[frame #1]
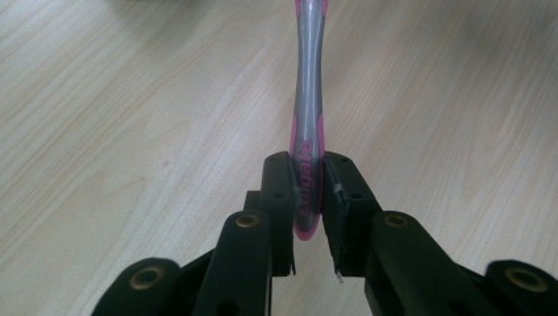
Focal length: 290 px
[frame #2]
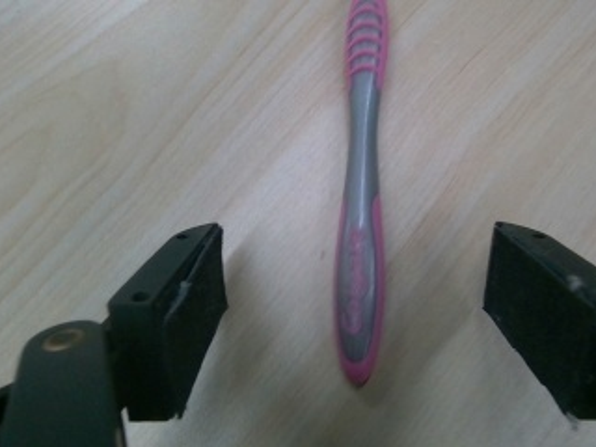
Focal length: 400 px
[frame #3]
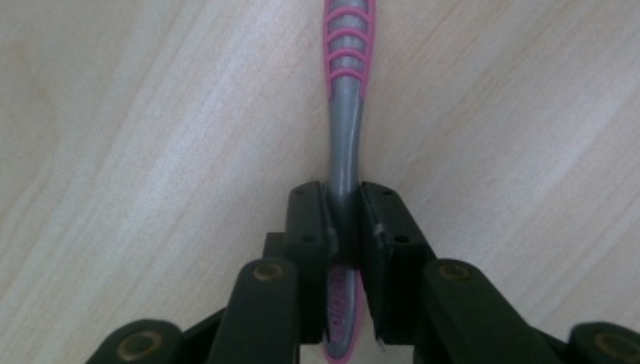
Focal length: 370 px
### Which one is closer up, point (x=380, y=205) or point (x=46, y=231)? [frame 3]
Point (x=380, y=205).

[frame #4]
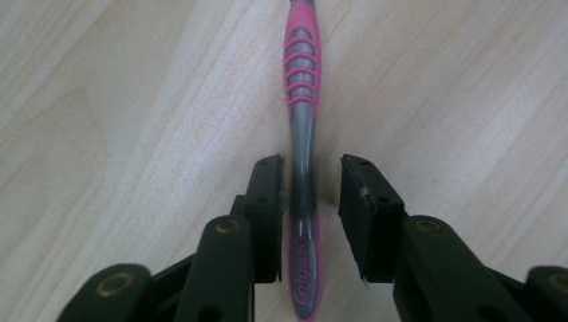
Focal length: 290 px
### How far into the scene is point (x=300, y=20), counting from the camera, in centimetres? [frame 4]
8.6 centimeters.

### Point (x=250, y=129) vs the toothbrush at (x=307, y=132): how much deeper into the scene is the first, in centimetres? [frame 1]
8.3 centimeters.

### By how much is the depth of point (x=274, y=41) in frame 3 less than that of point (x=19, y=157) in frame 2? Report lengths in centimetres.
2.4 centimeters.

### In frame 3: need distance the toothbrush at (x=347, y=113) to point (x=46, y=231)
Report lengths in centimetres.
9.6 centimeters.

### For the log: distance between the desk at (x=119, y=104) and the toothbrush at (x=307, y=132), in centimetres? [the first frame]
13.1 centimeters.

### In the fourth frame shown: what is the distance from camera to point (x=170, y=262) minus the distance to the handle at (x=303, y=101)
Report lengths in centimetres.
2.8 centimeters.

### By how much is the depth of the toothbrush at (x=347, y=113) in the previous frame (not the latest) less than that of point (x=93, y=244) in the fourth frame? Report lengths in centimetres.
2.5 centimeters.

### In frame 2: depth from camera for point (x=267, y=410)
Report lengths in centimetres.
10.5 centimeters.

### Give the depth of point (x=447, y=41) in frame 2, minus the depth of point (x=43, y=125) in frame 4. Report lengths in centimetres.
2.3 centimeters.

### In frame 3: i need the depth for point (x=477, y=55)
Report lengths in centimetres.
10.8 centimeters.

